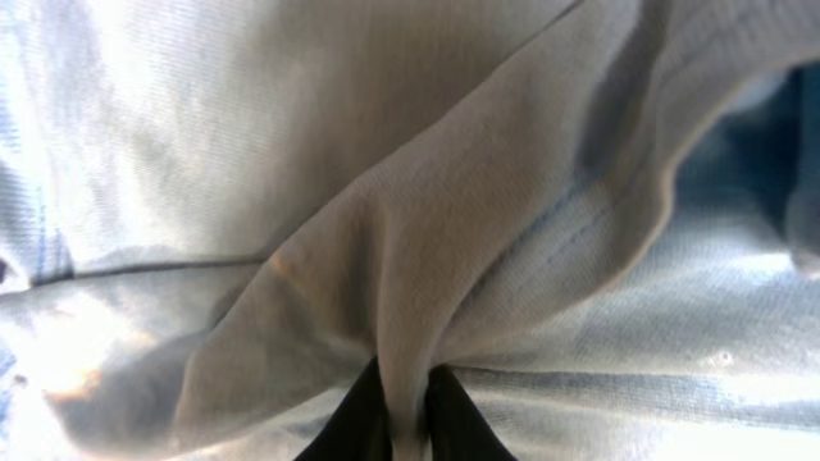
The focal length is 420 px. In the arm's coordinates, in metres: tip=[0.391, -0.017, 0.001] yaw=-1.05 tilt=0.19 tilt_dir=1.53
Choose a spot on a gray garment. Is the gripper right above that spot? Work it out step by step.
Gray garment: at (431, 146)
Where the gripper would land: (408, 378)
Offset right in the image ≈ 0.003 m
Offset up in the image ≈ 0.052 m
Image right, in the arm's axes = (cos(yaw), sin(yaw)) = (cos(-1.05), sin(-1.05)) = (0.498, -0.867)
Image up, in the arm's axes = (-sin(yaw), cos(yaw)) = (0.867, 0.498)
Move = offset right * image right + offset up * image up = 0.003 * (0.498, -0.867) + 0.052 * (0.867, 0.498) = (0.047, 0.023) m
Goal = tip + move = (0.391, -0.017) + (0.047, 0.023) = (0.438, 0.006) m
Length of the move = sqrt(0.047^2 + 0.023^2) = 0.052 m
Lined up (within 0.02 m)? 0.052 >= 0.02, so no
